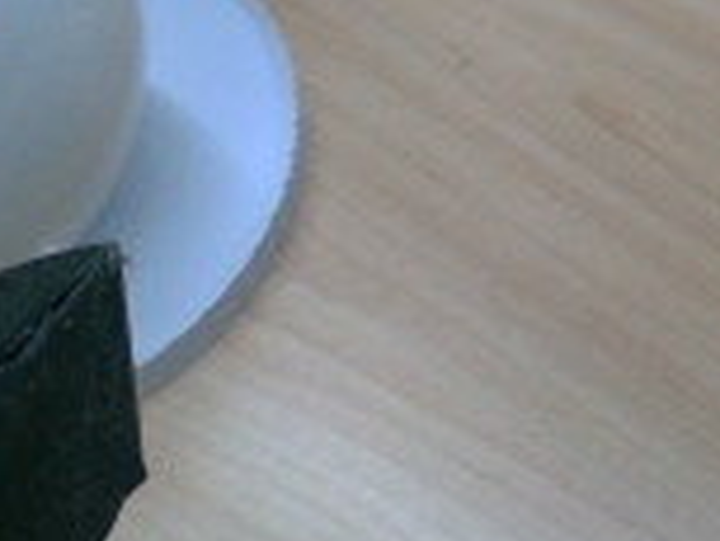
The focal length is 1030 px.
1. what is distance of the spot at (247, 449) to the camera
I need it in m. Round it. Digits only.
0.24
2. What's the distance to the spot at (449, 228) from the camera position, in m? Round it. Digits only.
0.27
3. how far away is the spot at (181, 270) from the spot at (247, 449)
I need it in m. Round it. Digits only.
0.05
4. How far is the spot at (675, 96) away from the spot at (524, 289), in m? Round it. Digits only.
0.08
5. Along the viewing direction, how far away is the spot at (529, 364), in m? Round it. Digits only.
0.25
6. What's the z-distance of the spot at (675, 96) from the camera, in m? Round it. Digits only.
0.29
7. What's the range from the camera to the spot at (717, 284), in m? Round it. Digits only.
0.26
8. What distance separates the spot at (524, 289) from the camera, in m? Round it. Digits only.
0.26
